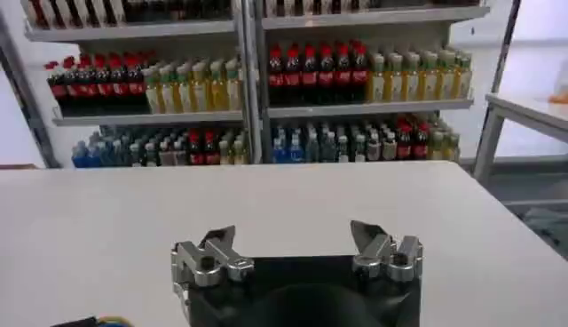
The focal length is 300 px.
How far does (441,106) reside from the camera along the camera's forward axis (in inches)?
49.71

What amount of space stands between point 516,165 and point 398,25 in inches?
57.37

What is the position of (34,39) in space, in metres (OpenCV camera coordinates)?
(-1.078, -0.550, 1.239)

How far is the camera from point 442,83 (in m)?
1.241

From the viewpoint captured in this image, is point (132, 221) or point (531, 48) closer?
point (132, 221)

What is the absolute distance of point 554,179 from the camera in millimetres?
2062

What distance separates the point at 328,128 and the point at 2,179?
1179 mm

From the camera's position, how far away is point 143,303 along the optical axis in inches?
12.41

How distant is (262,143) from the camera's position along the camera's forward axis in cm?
135.4

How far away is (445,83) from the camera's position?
1.240 m

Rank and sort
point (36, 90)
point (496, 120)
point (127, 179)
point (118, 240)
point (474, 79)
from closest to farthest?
point (118, 240), point (127, 179), point (496, 120), point (474, 79), point (36, 90)

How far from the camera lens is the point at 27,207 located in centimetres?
50.7

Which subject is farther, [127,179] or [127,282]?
[127,179]

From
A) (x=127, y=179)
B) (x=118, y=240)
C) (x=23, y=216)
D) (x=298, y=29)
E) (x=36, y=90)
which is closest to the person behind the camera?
(x=118, y=240)

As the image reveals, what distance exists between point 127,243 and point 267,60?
3.410 ft

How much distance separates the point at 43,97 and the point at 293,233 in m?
2.329

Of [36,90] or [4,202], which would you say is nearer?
[4,202]

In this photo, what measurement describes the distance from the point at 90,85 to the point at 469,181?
1477mm

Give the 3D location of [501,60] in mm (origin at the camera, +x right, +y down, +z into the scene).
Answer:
(810, -409, 1099)

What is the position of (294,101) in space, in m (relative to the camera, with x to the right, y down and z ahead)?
(0.029, -0.299, 1.307)

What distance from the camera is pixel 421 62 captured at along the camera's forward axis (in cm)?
123.9

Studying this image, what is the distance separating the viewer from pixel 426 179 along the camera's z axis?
1.745 ft

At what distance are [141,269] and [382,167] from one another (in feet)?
1.477
